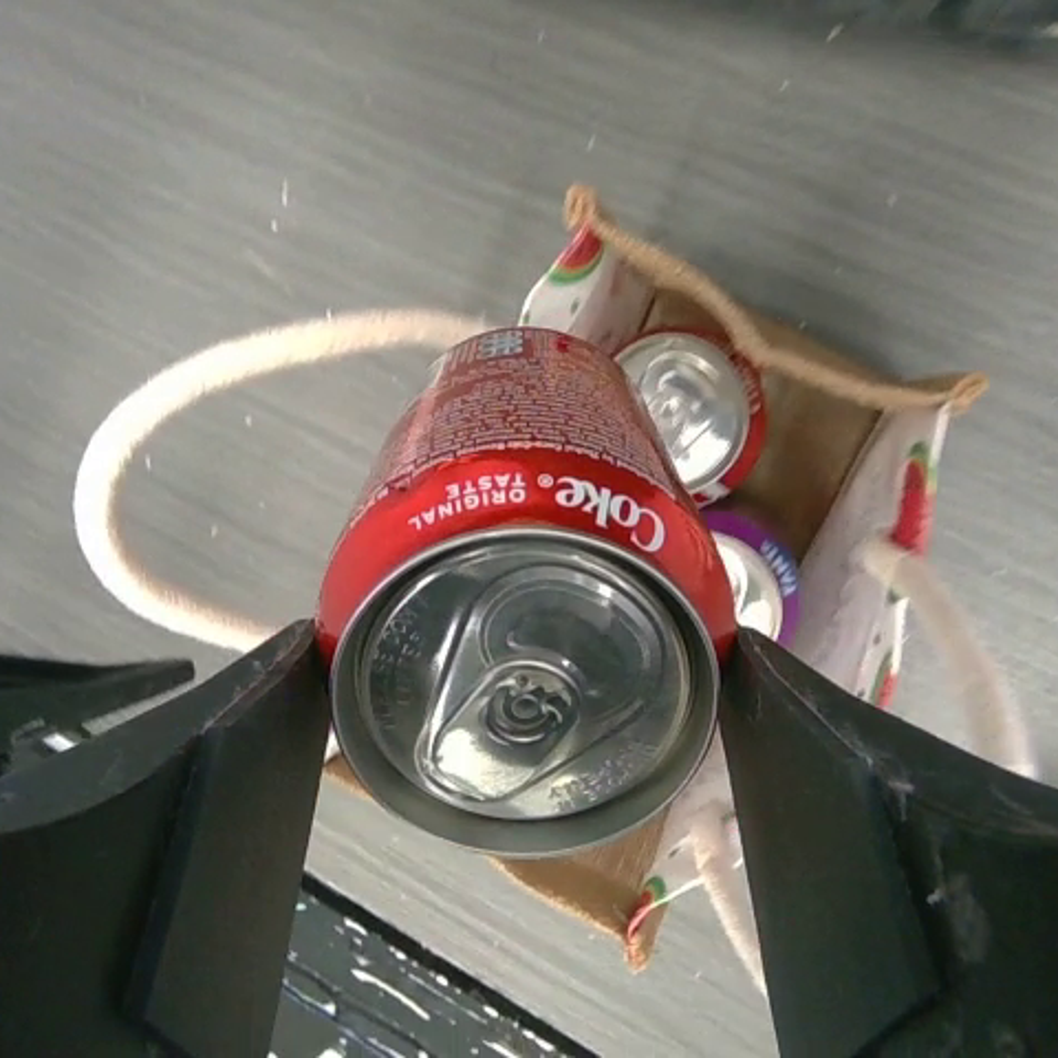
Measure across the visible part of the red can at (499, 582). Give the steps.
True span: about 6.0 cm
Edges: (354, 512), (717, 688)
Span in pixels = sqrt((717 - 354)^2 + (688 - 512)^2) = 403 px
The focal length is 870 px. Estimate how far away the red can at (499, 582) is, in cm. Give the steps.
Depth = focal length * true span / span in pixels = 870 * 6.0 / 403 = 13.0 cm
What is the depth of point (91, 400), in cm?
49.0
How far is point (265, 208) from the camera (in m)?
0.45
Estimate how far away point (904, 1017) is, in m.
0.07
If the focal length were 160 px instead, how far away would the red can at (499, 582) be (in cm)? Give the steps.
Depth = focal length * true span / span in pixels = 160 * 6.0 / 403 = 2.4 cm
